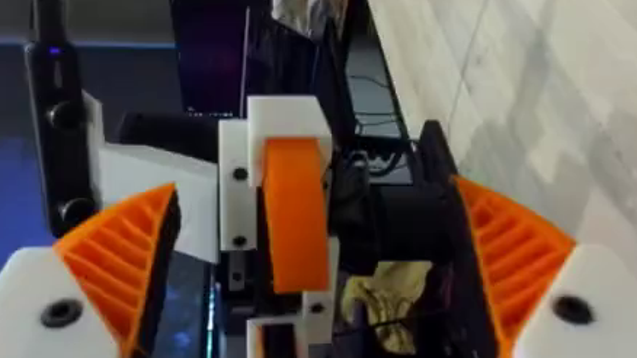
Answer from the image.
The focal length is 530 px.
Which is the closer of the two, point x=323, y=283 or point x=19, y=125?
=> Point x=323, y=283.
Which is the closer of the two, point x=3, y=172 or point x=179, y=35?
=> Point x=179, y=35.
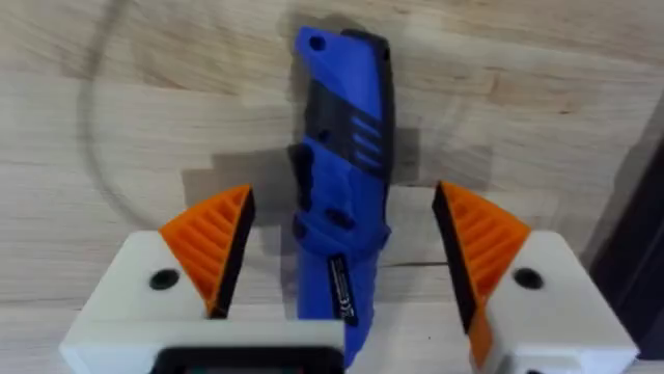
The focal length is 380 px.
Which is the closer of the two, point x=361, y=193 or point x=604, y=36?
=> Point x=361, y=193.
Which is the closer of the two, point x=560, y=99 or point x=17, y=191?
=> Point x=17, y=191.
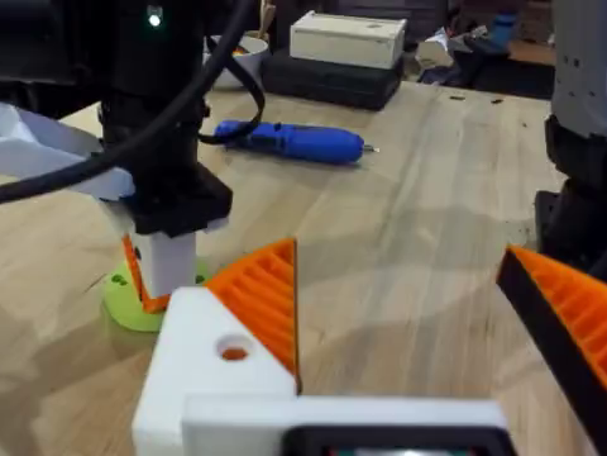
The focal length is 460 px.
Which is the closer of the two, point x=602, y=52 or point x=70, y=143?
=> Point x=70, y=143.
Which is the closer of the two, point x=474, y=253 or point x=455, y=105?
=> Point x=474, y=253.
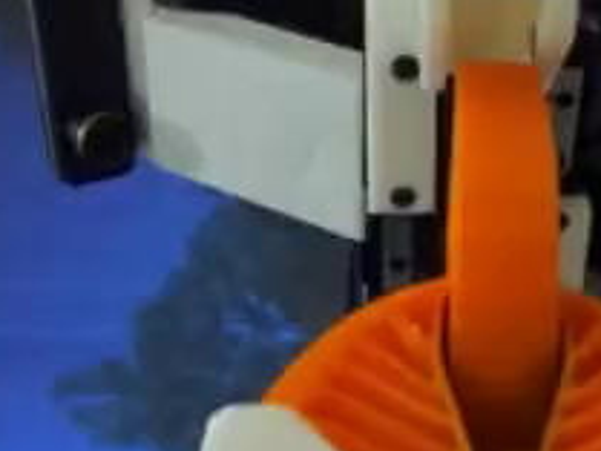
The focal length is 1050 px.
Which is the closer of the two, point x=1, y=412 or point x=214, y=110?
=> Point x=214, y=110.
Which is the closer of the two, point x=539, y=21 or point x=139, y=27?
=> Point x=539, y=21.
